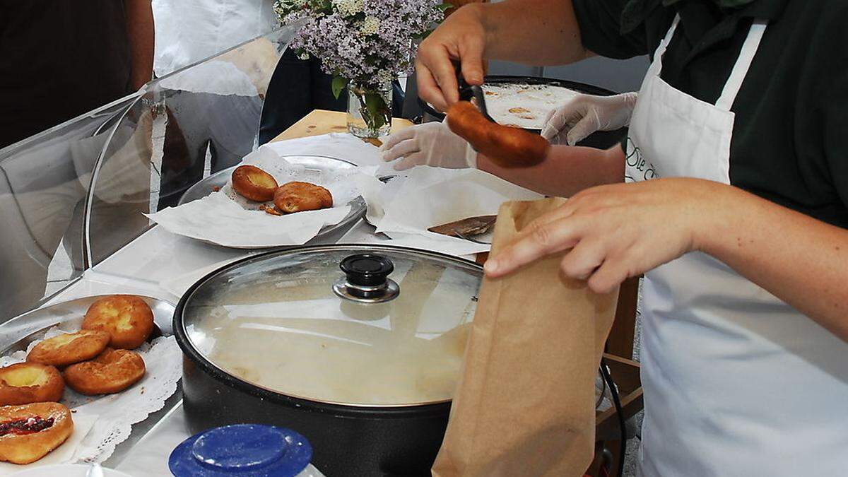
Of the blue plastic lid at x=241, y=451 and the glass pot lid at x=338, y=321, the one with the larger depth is the glass pot lid.
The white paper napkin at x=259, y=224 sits 5.9 ft from the camera.
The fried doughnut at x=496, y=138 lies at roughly 4.3 ft from the camera.
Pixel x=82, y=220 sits 5.4 ft from the camera.
